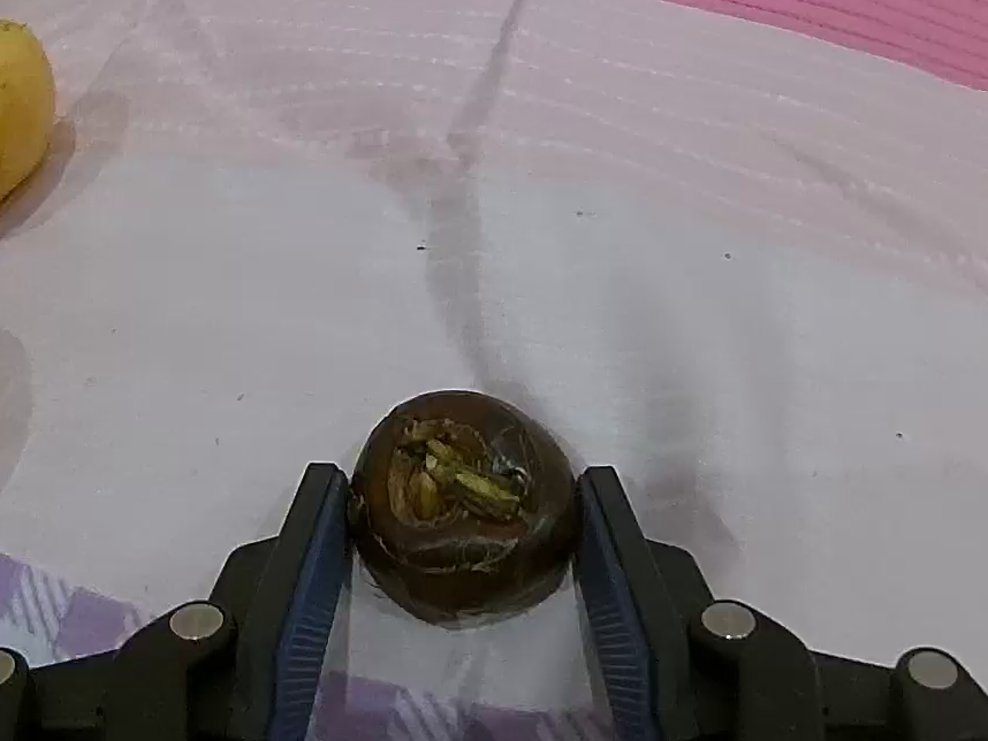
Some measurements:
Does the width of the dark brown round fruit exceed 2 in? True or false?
False.
